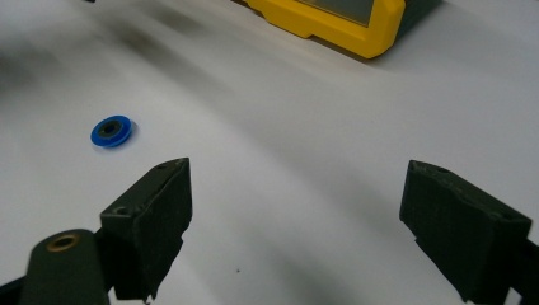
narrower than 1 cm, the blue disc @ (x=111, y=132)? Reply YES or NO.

NO

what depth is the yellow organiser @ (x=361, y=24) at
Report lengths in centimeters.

The depth is 22.1 cm.

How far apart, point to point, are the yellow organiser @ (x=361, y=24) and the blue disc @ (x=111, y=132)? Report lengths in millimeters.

approx 211 mm

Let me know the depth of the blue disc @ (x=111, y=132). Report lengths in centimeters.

Its depth is about 20.2 cm.

